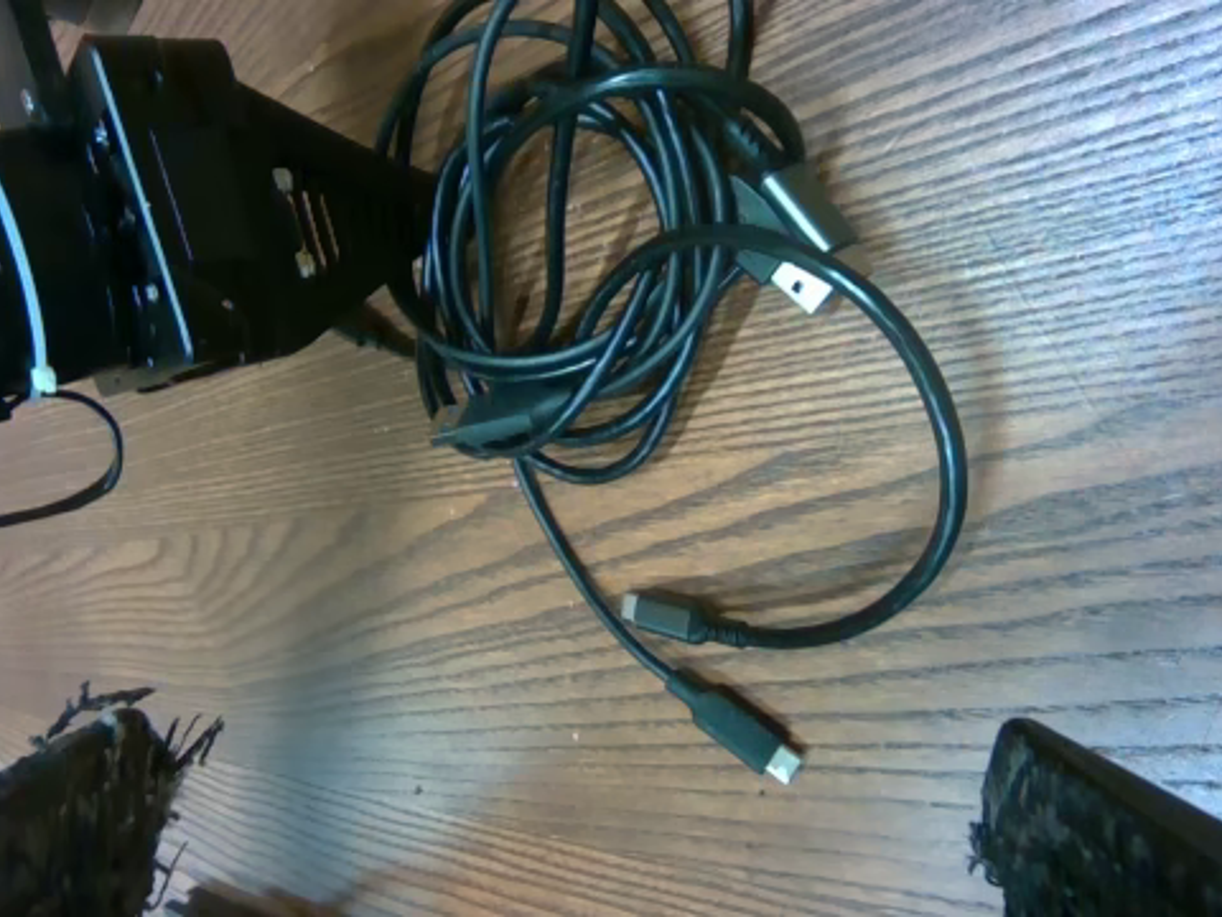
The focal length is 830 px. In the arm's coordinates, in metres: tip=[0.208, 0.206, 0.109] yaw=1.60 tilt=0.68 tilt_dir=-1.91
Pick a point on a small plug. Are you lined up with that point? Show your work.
Small plug: at (734, 724)
Going straight down, the gripper lands at: (904, 525)
Gap right in the image ≈ -0.038 m
Gap up in the image ≈ -0.061 m
Image right, in the arm's axes = (cos(yaw), sin(yaw)) = (cos(1.60), sin(1.60)) = (-0.029, 1.000)
Image up, in the arm's axes = (-sin(yaw), cos(yaw)) = (-1.000, -0.029)
Move = gap right × image right + gap up × image up = -0.038 × (-0.029, 1.000) + (-0.061) × (-1.000, -0.029) = (0.062, -0.036) m
Target = tip + move = (0.208, 0.206) + (0.062, -0.036) = (0.270, 0.170) m
Distance to move = √(0.062² + (-0.036)²) = 0.072 m
Lined up (within 0.02 m)? 0.072 ≥ 0.02, so no
